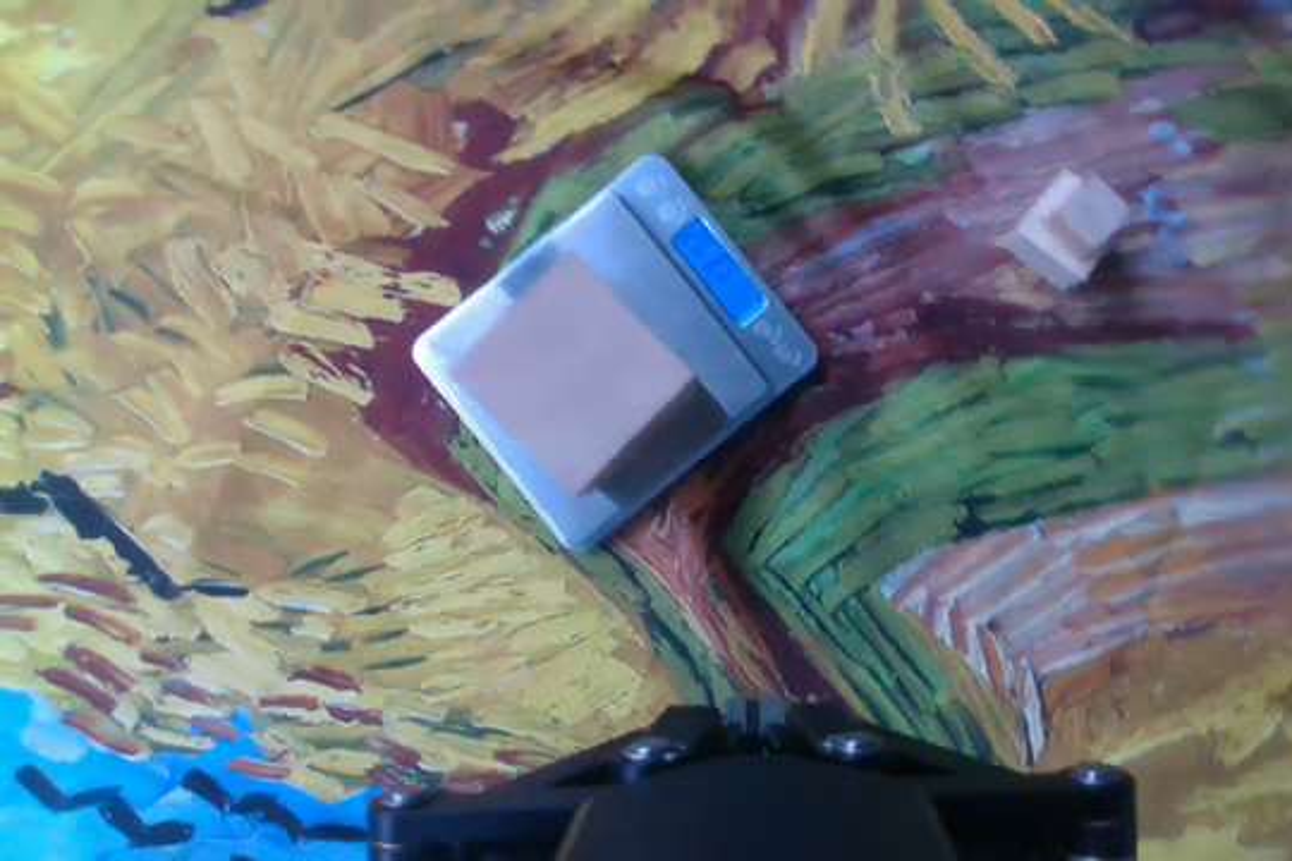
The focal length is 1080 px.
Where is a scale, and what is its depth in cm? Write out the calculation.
Position in the image: (647, 235)
Edges: (492, 453), (741, 252)
Apparent size = √((741 − 492)² + (453 − 252)²) = 320 px
Physical size ≈ 12.5 cm
Depth = focal length × physical size ÷ apparent size = 1080 × 12.5 ÷ 320 = 42.2 cm
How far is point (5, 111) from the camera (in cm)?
42.9
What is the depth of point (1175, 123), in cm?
43.6
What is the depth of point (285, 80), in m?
0.432
